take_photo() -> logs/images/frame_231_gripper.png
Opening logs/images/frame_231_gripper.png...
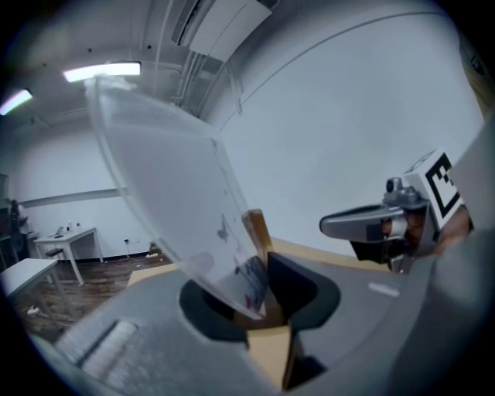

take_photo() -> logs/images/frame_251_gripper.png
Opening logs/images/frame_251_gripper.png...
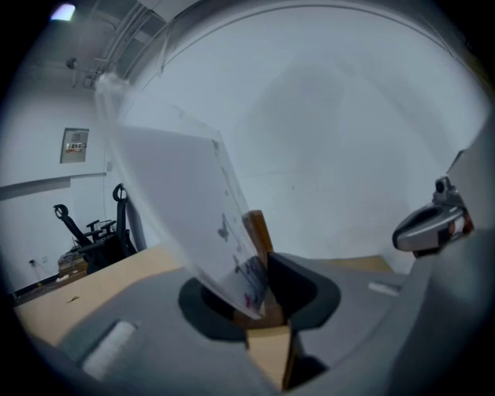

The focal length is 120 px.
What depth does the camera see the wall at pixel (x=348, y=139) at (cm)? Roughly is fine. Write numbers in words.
twenty-seven centimetres

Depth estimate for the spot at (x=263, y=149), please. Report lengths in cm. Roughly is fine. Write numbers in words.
thirty-seven centimetres

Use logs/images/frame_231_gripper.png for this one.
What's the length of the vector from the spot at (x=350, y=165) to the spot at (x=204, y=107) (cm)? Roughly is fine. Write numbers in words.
two hundred fifty-nine centimetres

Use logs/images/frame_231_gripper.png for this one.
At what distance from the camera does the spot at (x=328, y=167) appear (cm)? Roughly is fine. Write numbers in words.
fifty-five centimetres

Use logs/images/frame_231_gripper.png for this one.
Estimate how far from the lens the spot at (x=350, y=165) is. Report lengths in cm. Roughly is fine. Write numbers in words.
forty-six centimetres

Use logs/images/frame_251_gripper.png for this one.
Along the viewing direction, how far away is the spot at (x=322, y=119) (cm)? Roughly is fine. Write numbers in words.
twenty-nine centimetres

